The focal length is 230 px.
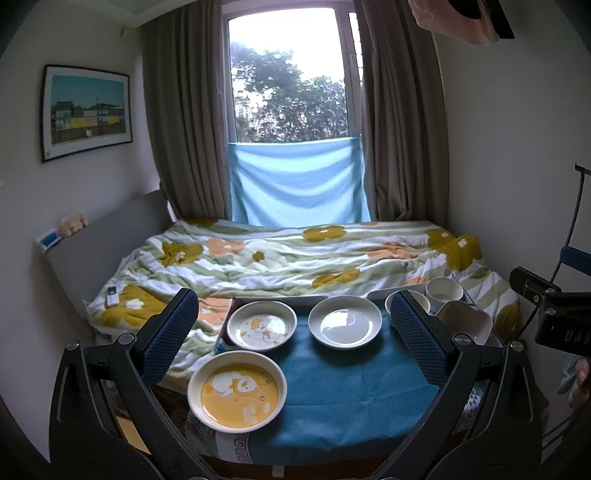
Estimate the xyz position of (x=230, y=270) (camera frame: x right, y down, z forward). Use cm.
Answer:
(-34.9, 23.3, 115.8)

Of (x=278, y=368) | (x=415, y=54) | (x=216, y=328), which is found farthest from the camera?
(x=415, y=54)

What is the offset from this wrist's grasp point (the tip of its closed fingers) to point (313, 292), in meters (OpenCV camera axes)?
(0.074, 0.239, 0.797)

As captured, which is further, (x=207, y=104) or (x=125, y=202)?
(x=207, y=104)

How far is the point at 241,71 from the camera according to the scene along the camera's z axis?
1581mm

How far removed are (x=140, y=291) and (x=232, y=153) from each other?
48.35 inches

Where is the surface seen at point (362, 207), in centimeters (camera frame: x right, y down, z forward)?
(53.6, -15.9, 177.2)

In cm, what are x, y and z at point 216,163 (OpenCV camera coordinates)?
(-60.6, -48.7, 160.9)

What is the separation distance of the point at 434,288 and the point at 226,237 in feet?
4.300

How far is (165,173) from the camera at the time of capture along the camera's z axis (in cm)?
162.4

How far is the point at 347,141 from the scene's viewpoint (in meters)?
1.640

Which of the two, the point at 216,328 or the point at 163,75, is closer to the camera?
the point at 216,328

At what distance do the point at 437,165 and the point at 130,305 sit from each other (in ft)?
6.478

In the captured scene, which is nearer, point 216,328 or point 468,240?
point 216,328

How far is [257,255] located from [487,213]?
1377 mm

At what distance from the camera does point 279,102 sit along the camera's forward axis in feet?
5.387

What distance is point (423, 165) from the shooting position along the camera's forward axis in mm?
1418

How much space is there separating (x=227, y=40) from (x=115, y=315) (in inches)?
86.19

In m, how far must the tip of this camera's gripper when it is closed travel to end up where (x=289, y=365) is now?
0.417

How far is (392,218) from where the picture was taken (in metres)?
1.617

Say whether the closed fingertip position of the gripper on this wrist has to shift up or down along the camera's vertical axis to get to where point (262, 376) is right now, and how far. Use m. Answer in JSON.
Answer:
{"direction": "down", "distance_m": 0.291}

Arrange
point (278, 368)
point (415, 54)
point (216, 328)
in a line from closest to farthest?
point (278, 368) → point (216, 328) → point (415, 54)

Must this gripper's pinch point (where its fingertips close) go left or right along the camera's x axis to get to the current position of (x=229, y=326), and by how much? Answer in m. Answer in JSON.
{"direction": "left", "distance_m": 0.172}

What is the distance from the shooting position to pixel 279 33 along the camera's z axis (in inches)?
57.30

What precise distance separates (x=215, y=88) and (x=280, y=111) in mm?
572

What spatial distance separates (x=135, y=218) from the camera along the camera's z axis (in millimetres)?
1190

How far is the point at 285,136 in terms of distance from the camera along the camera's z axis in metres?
1.713
